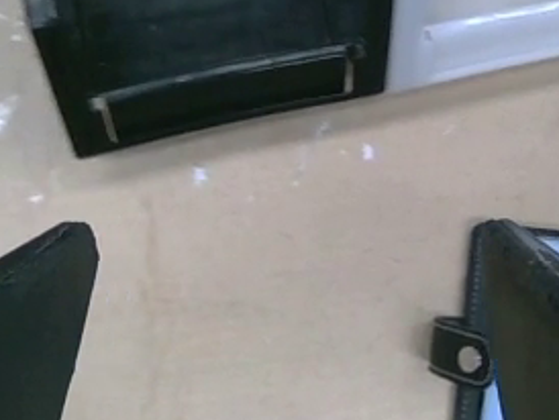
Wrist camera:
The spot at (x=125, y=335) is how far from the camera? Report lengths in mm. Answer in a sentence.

The spot at (x=125, y=335) appears at a camera distance of 327 millimeters.

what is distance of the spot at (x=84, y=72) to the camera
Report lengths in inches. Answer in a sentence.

The camera is separated from the spot at (x=84, y=72) by 10.6 inches.

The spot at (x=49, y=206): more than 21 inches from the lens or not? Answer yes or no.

no

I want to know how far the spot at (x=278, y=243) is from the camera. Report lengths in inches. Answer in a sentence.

Seen from the camera, the spot at (x=278, y=243) lies at a depth of 13.1 inches.

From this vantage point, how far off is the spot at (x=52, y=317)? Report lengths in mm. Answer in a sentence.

Along the camera's viewing axis, the spot at (x=52, y=317) is 128 millimeters out.

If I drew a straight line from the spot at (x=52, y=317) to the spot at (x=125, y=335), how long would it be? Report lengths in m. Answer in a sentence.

The spot at (x=125, y=335) lies at a distance from the spot at (x=52, y=317) of about 0.203 meters.

